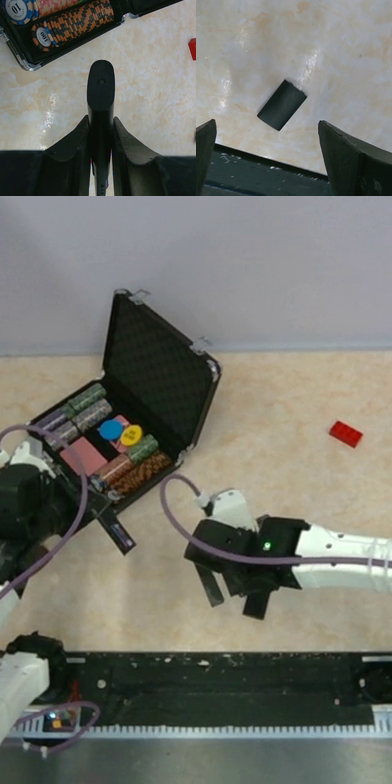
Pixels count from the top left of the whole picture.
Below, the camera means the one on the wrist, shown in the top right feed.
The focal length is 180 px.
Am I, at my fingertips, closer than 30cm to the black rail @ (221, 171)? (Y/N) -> Y.
